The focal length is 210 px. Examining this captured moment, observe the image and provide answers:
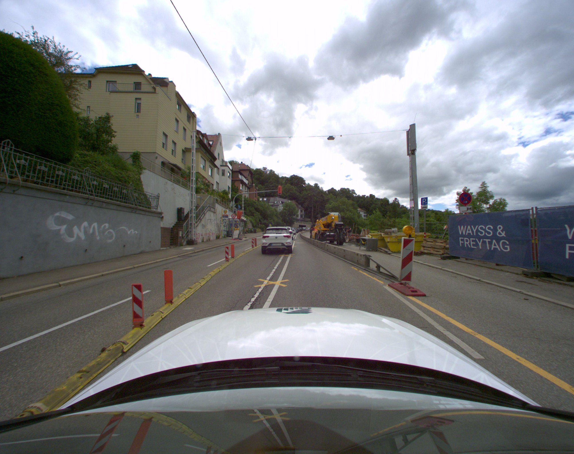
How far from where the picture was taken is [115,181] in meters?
11.1

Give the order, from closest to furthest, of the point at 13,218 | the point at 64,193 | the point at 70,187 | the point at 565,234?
the point at 565,234, the point at 13,218, the point at 64,193, the point at 70,187

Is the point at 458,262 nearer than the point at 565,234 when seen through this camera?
No

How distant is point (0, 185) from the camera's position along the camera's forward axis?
621 centimetres

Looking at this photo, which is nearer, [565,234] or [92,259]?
[565,234]

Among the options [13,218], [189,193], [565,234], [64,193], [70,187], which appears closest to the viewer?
[565,234]

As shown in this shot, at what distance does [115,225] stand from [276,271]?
8482mm

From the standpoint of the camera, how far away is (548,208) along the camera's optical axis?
5887 mm

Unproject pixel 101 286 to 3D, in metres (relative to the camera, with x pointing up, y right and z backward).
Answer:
(-1.65, -5.22, -5.90)

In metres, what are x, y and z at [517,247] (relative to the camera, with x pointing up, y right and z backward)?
(-0.68, 7.17, -6.81)

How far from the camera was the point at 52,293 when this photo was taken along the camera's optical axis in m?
5.40

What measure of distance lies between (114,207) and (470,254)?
15641 mm

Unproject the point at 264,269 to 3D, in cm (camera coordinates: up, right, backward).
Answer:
(-157, -95, -772)

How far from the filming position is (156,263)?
9723mm

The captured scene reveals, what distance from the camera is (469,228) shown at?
8526 mm

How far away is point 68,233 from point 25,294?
356cm

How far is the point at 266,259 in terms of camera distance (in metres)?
10.1

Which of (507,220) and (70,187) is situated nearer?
(507,220)

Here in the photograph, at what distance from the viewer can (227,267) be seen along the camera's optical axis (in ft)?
27.4

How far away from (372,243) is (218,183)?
139 ft

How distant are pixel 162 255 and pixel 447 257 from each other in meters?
14.1

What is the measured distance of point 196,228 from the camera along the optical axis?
19029mm

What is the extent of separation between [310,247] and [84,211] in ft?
40.7
